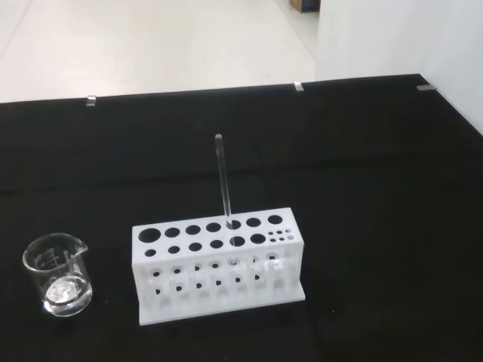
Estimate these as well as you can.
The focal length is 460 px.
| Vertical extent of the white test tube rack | 8.9 cm |
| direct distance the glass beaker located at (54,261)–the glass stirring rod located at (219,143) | 29.8 cm |
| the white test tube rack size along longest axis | 22.5 cm |
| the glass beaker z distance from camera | 64.4 cm |
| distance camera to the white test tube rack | 61.5 cm |
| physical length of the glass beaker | 11.3 cm |
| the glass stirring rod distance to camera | 54.1 cm |
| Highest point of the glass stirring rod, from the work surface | 24.2 cm |
